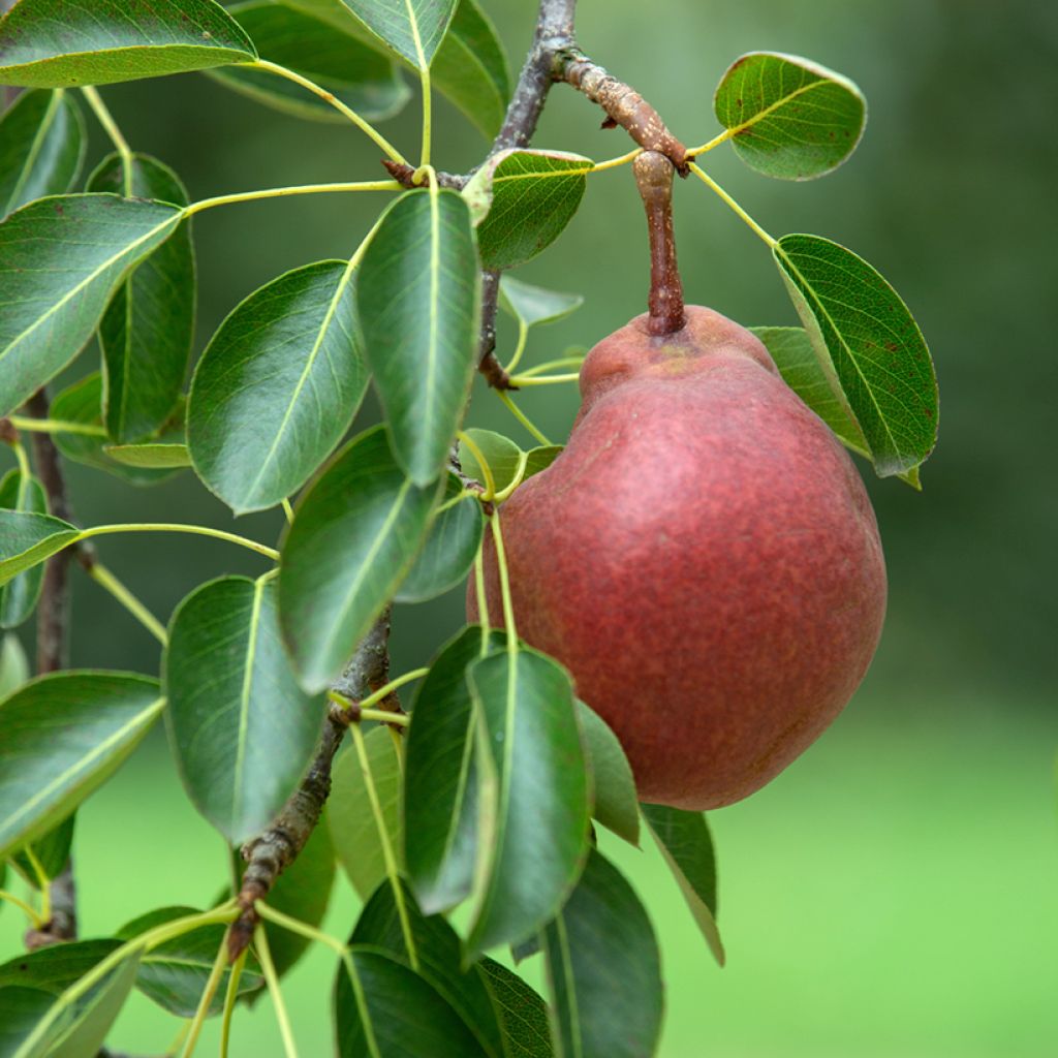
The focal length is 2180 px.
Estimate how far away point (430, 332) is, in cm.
37.0
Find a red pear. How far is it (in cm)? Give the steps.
Position in the image: (696, 560)
Endpoints: (646, 318), (735, 797)
Size in pixels = √((735 - 646)² + (797 - 318)²) = 487 px
True size ≈ 8.8 cm
Depth = focal length × true size / size in pixels = 2180 × 8.8 / 487 = 39.4 cm
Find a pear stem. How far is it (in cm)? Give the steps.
Position in the image: (661, 244)
Endpoints: (651, 150), (670, 333)
Size in pixels = √((670 - 651)² + (333 - 150)²) = 184 px
True size ≈ 3.6 cm
Depth = focal length × true size / size in pixels = 2180 × 3.6 / 184 = 42.7 cm
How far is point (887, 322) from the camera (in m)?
0.423
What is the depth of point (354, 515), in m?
0.373
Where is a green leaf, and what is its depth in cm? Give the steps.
Position in the image: (526, 796)
Endpoints: (522, 939), (530, 650)
Size in pixels = √((530 - 522)² + (939 - 650)²) = 289 px
True size ≈ 4.8 cm
Depth = focal length × true size / size in pixels = 2180 × 4.8 / 289 = 36.2 cm
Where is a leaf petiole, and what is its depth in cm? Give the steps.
Position in the image: (385, 846)
Endpoints: (355, 723), (416, 971)
Size in pixels = √((416 - 355)² + (971 - 723)²) = 255 px
True size ≈ 5.1 cm
Depth = focal length × true size / size in pixels = 2180 × 5.1 / 255 = 43.6 cm
